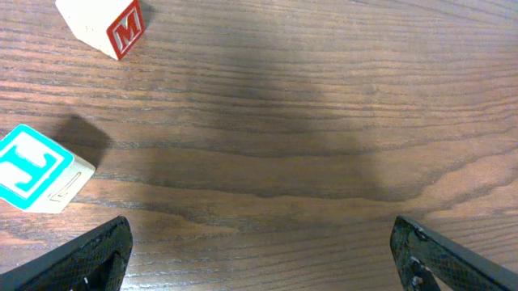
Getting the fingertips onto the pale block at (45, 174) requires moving 95 millimetres to the left, 10 millimetres up and 28 millimetres forward.
